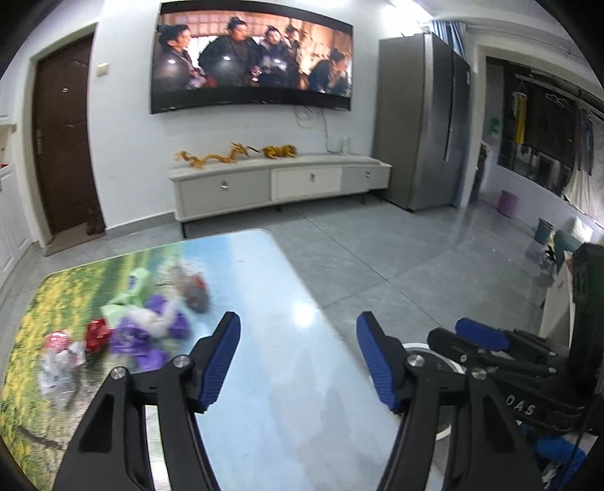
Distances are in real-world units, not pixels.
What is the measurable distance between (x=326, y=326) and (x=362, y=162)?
5.897 ft

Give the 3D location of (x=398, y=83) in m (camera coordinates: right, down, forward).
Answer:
(0.889, -1.531, 1.520)

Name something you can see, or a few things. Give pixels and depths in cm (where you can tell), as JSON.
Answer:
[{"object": "brown door", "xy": [64, 144]}, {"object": "picture-printed table", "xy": [287, 378], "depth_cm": 21.7}, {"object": "tall fridge", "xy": [419, 128], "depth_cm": 154.3}, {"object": "white TV cabinet", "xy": [279, 181], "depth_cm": 151.3}]

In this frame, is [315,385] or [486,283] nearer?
[315,385]

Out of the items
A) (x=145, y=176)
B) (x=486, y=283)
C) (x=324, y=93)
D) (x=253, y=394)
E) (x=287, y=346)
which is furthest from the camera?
(x=324, y=93)

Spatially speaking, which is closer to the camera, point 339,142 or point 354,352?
point 354,352

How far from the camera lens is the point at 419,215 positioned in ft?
6.317

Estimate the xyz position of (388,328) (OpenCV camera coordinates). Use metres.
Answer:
(0.353, 0.292, 0.838)

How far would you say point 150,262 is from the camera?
1.209 ft

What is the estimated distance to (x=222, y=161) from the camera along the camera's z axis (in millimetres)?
1403

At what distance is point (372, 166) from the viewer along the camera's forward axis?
1.827m

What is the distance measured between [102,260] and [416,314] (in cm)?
110.4

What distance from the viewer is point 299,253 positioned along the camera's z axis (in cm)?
126.7

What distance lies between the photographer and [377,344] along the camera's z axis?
0.090 metres

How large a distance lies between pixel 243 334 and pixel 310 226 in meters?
1.340

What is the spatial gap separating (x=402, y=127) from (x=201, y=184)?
170.8 centimetres

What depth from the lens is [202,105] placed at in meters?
1.170

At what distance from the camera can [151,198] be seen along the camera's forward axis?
1.380 metres
